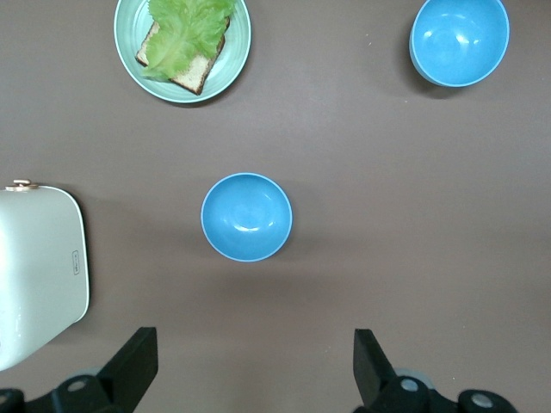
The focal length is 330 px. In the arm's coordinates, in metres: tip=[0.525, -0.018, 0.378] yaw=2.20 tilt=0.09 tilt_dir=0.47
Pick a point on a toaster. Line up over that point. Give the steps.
Toaster: pixel (34, 274)
Spot straight below the gripper: (274, 209)
Error right in the picture: about -0.308 m
Error up in the picture: about -0.061 m
Picture right, in the arm's axes = (cos(yaw), sin(yaw)) = (cos(2.20), sin(2.20)) = (-0.589, 0.808)
Picture up, in the arm's axes = (-sin(yaw), cos(yaw)) = (-0.808, -0.589)
Move = error right * picture right + error up * picture up = -0.308 * (-0.589, 0.808) + (-0.061) * (-0.808, -0.589) = (0.231, -0.213) m
Goal = tip + move = (0.525, -0.018) + (0.231, -0.213) = (0.756, -0.231) m
Length of the move = sqrt(0.231^2 + (-0.213)^2) = 0.314 m
Lined up to begin with (within 0.02 m)? 0.314 >= 0.02, so no
